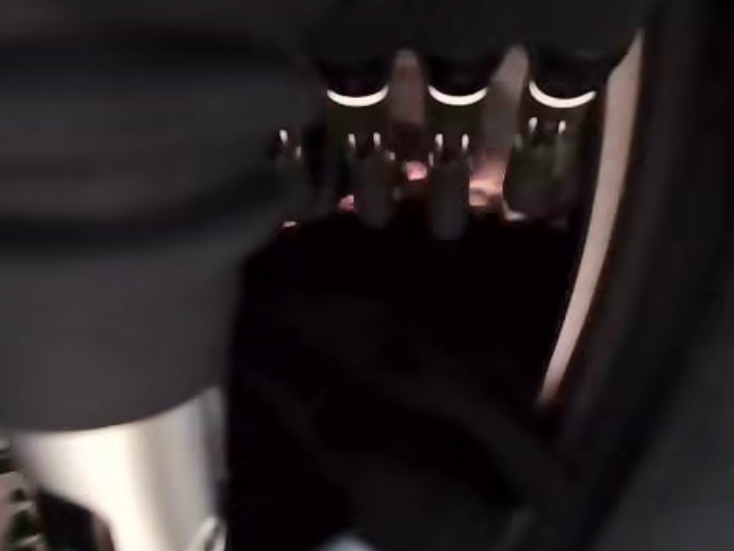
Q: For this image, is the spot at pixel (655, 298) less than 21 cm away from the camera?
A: yes
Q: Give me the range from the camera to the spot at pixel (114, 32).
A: ~4.7 cm
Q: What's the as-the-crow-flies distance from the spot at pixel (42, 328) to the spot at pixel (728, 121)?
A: ~14.5 cm
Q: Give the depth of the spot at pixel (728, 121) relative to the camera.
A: ~12.7 cm
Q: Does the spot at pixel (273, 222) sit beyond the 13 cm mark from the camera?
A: no
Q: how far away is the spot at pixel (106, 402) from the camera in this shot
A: ~6.5 cm
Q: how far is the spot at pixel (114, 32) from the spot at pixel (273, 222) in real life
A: ~2.5 cm
